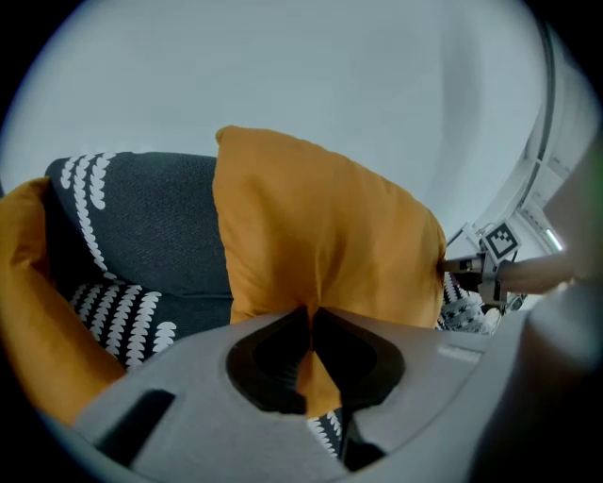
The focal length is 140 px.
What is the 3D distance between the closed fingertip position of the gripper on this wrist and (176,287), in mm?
315

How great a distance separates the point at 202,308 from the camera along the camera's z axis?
265mm

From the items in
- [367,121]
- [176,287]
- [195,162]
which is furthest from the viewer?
[176,287]

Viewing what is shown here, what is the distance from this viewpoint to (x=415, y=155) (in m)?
0.274

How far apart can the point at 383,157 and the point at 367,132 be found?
7.4 cm

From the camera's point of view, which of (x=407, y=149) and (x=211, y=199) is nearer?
(x=211, y=199)

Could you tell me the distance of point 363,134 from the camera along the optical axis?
229 mm

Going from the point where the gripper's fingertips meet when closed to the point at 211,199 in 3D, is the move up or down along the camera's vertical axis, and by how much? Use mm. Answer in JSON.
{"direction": "up", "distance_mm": 119}

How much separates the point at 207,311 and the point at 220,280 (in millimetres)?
85

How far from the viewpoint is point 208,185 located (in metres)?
0.193

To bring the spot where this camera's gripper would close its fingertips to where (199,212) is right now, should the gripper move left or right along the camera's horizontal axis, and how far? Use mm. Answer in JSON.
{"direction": "left", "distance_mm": 174}

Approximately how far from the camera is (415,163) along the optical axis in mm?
292

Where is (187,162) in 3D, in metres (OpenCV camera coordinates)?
(-0.186, -0.126, 0.175)

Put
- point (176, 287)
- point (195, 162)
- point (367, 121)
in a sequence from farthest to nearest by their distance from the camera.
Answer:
point (176, 287), point (367, 121), point (195, 162)

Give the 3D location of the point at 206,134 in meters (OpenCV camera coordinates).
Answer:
(-0.157, -0.175, 0.176)

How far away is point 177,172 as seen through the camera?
0.553 ft

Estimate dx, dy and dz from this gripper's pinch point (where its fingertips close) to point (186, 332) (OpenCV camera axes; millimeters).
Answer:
(-251, 138, 107)

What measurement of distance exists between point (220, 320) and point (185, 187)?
0.274 meters

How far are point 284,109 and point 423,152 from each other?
0.357 metres

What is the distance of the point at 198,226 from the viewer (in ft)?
0.675

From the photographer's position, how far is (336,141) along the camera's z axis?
9.21 inches

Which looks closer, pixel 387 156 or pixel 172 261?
pixel 172 261

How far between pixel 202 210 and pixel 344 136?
28.4cm

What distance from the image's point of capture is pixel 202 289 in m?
0.268

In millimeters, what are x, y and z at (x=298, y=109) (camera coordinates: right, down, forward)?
(-7, -214, 184)

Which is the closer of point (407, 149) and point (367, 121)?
point (367, 121)

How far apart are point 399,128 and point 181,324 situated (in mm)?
626
